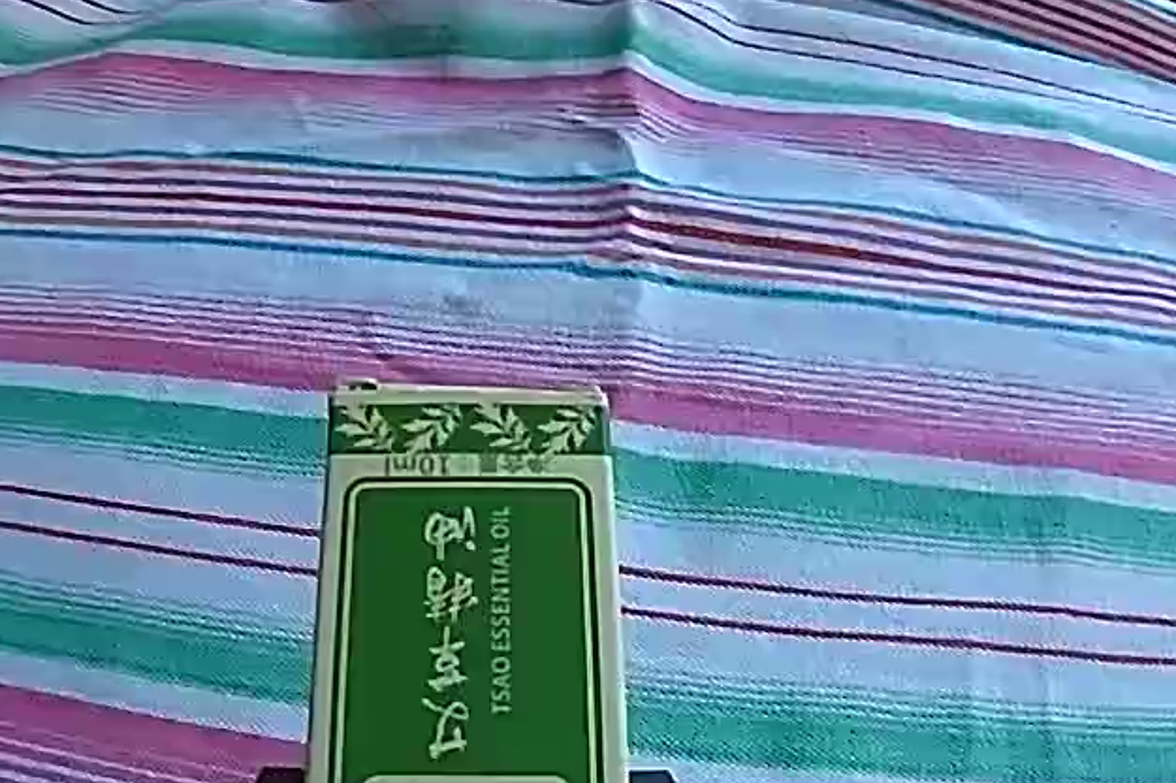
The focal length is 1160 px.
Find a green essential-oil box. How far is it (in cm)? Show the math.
Position in the image: (469, 727)
Edges: (310, 724), (626, 730)
Size in pixels = √((626 - 310)² + (730 - 724)²) = 316 px
Actual size ≈ 3.0 cm
Depth = focal length × actual size / size in pixels = 1160 × 3.0 / 316 = 11.0 cm
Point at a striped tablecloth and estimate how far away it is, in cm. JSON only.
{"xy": [1033, 388], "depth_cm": 20.5}
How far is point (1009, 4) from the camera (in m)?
0.30
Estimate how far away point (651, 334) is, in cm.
21.6
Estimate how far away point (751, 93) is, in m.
0.27
